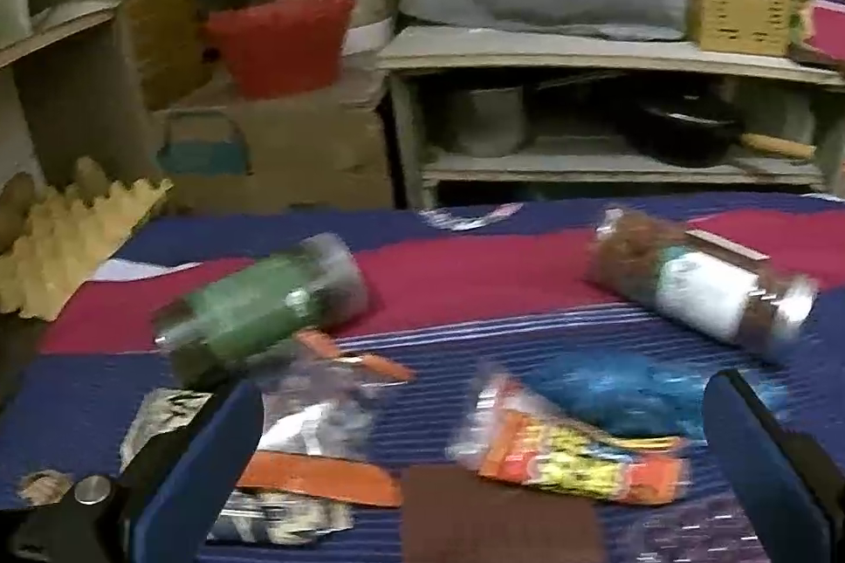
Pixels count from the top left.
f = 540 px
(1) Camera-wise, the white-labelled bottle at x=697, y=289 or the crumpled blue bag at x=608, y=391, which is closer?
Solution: The crumpled blue bag.
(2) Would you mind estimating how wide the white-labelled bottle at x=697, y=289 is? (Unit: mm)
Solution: 56 mm.
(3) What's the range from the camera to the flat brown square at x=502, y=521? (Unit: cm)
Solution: 21.1 cm.
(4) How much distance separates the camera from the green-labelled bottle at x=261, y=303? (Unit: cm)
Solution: 29.4 cm.
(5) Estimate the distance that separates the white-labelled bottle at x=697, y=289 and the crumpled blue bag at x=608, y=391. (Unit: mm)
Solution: 102 mm.
